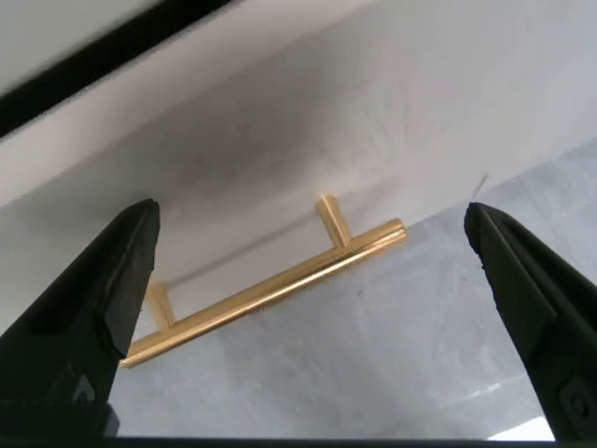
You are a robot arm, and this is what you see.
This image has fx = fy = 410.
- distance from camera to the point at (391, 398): 62 cm
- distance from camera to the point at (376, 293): 65 cm
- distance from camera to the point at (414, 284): 64 cm
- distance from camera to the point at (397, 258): 65 cm
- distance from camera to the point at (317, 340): 65 cm
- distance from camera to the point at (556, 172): 62 cm
